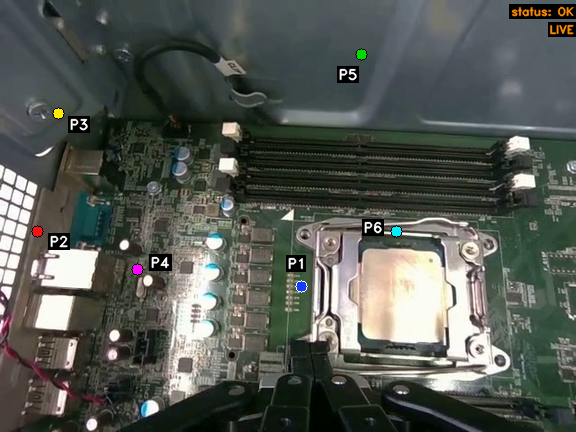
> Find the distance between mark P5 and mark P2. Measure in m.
0.16
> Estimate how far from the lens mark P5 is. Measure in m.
0.15
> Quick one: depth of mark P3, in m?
0.13
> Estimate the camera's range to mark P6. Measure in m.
0.18
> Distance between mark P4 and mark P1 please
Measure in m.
0.08
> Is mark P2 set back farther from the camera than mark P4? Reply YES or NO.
NO.
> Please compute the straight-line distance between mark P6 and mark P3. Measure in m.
0.16
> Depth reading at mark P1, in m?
0.18
